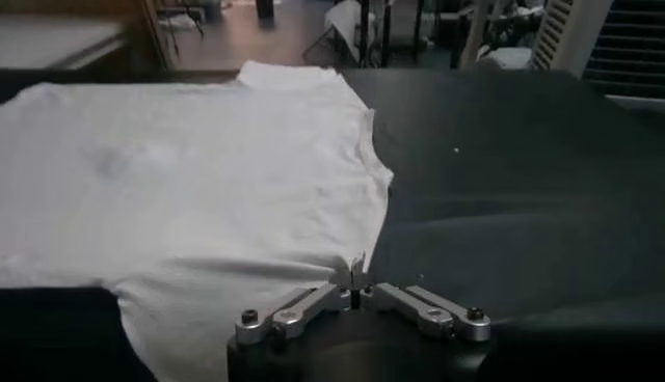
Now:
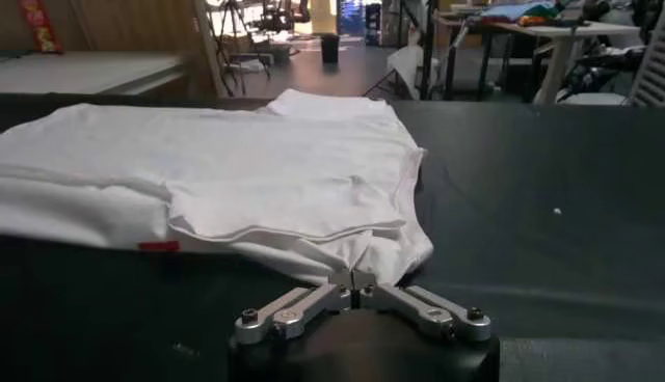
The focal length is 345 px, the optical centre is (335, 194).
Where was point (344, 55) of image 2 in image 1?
[280, 9]
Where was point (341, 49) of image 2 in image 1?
[276, 2]
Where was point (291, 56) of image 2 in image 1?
[223, 10]
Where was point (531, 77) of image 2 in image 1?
[458, 34]
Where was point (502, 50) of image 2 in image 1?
[433, 5]
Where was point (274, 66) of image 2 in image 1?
[206, 23]
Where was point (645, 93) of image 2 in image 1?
[543, 52]
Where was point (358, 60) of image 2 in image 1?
[295, 15]
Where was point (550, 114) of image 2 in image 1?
[462, 78]
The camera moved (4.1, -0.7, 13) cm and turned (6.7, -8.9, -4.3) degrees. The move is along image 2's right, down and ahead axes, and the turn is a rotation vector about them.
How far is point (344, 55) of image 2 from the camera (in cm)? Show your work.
In image 1: (280, 9)
Lens distortion: small
With the camera's turn undone = (280, 9) rotated by (-6.7, 8.9, 4.3) degrees = (347, 58)
Parallax in x = 347 - 344 = 3 px, too small to triangulate
Estimated depth ≈ 527.0 cm
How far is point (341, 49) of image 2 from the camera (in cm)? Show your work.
In image 1: (276, 2)
Lens distortion: small
With the camera's turn undone = (276, 2) rotated by (-6.7, 8.9, 4.3) degrees = (344, 52)
Parallax in x = 344 - 341 = 3 px, too small to triangulate
Estimated depth ≈ 581.3 cm
